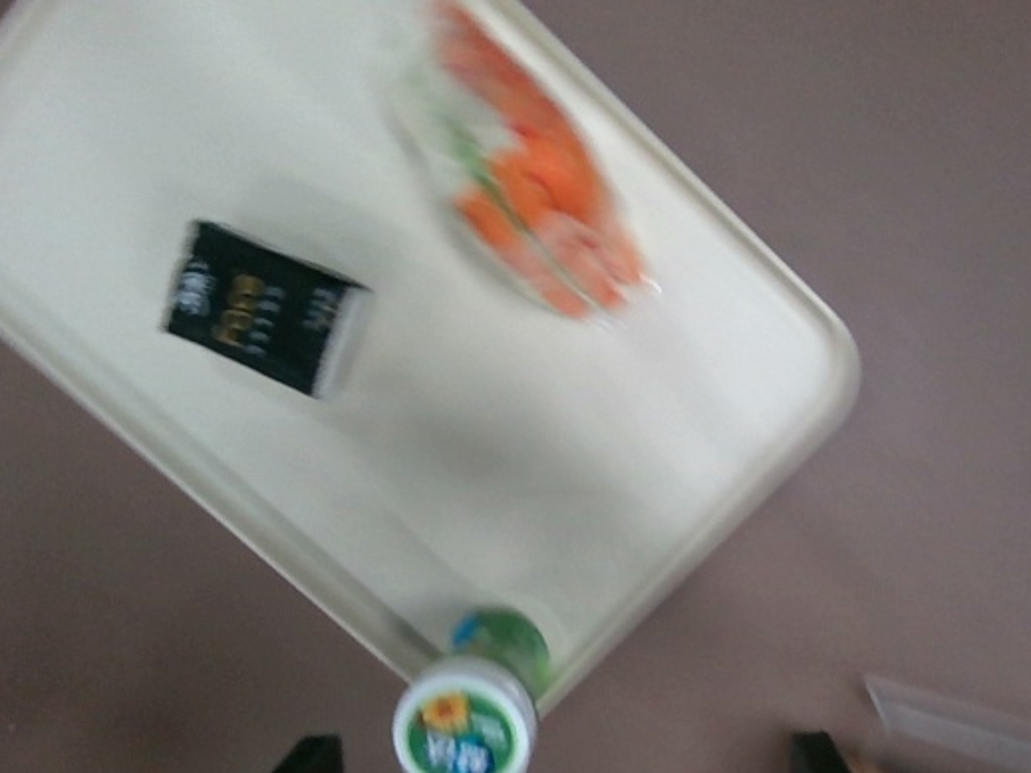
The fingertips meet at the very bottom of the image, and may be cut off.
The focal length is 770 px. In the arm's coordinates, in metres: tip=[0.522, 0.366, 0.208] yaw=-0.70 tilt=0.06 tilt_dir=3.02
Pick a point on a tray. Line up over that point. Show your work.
Tray: pixel (515, 458)
Going straight down, the gripper lands at: (625, 516)
Gap right in the picture ≈ -0.051 m
Gap up in the picture ≈ 0.030 m
Picture right, in the arm's axes = (cos(yaw), sin(yaw)) = (cos(-0.70), sin(-0.70)) = (0.765, -0.644)
Picture up, in the arm's axes = (-sin(yaw), cos(yaw)) = (0.644, 0.765)
Move = gap right × picture right + gap up × picture up = -0.051 × (0.765, -0.644) + 0.030 × (0.644, 0.765) = (-0.020, 0.056) m
Target = tip + move = (0.522, 0.366) + (-0.020, 0.056) = (0.502, 0.422) m
Length of the move = √((-0.020)² + 0.056²) = 0.059 m
Lined up before moving (within 0.02 m)? 0.059 ≥ 0.02, so no
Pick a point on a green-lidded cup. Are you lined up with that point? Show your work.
Green-lidded cup: pixel (465, 730)
Going straight down, the gripper lands at: (625, 516)
Gap right in the picture ≈ -0.061 m
Gap up in the picture ≈ -0.067 m
Picture right, in the arm's axes = (cos(yaw), sin(yaw)) = (cos(-0.70), sin(-0.70)) = (0.765, -0.644)
Picture up, in the arm's axes = (-sin(yaw), cos(yaw)) = (0.644, 0.765)
Move = gap right × picture right + gap up × picture up = -0.061 × (0.765, -0.644) + (-0.067) × (0.644, 0.765) = (-0.090, -0.012) m
Target = tip + move = (0.522, 0.366) + (-0.090, -0.012) = (0.432, 0.354) m
Length of the move = √((-0.090)² + (-0.012)²) = 0.091 m
Lined up (within 0.02 m)? 0.091 ≥ 0.02, so no
